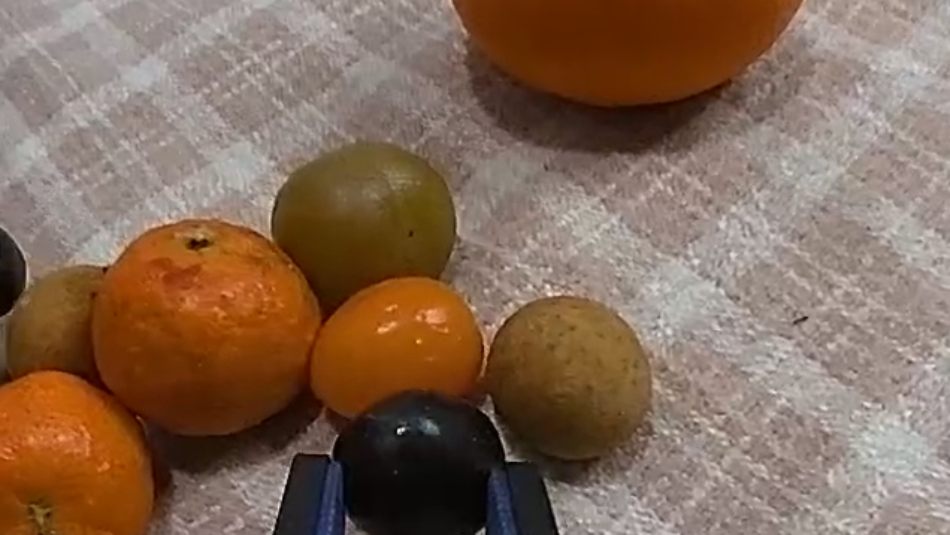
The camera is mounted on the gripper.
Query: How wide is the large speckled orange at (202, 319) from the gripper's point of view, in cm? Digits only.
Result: 3.7
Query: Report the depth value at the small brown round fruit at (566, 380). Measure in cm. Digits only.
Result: 13.5
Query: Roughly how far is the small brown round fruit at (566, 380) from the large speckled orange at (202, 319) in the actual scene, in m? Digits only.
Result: 0.056
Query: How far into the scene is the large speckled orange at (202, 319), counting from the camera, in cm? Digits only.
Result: 14.0
